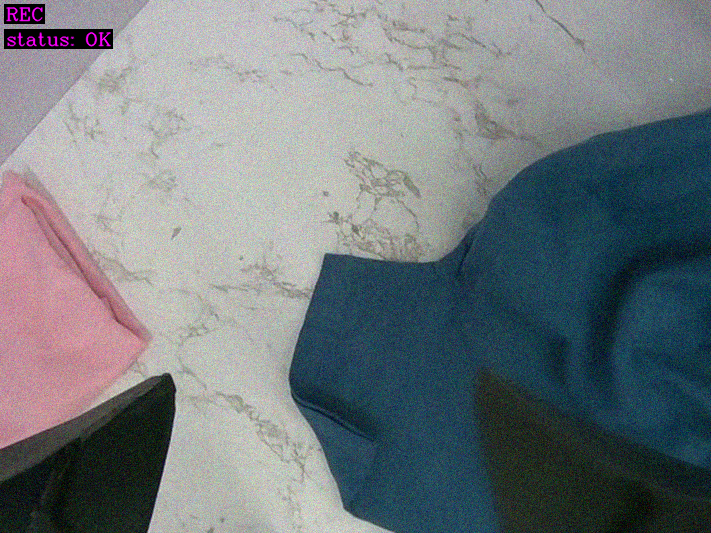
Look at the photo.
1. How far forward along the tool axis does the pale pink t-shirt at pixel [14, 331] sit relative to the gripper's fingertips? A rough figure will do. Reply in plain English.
Roughly 18 cm.
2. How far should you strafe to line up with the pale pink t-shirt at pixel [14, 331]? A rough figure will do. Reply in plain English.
It's 26 cm left.
